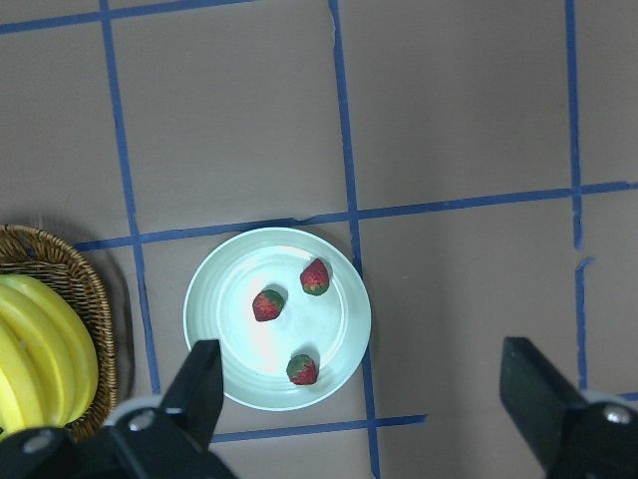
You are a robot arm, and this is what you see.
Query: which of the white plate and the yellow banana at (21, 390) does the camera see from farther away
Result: white plate
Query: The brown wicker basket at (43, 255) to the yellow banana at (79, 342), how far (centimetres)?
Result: 10.2
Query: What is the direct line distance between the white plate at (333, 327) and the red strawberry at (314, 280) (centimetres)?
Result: 6.5
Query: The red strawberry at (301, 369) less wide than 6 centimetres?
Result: yes
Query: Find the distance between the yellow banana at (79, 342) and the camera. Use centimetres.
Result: 48.2
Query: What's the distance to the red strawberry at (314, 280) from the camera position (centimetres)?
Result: 47.8
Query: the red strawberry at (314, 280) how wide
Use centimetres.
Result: 3.1
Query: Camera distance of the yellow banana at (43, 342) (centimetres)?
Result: 44.5
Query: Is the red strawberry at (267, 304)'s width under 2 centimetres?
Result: no
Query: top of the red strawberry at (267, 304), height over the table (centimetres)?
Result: 3.3
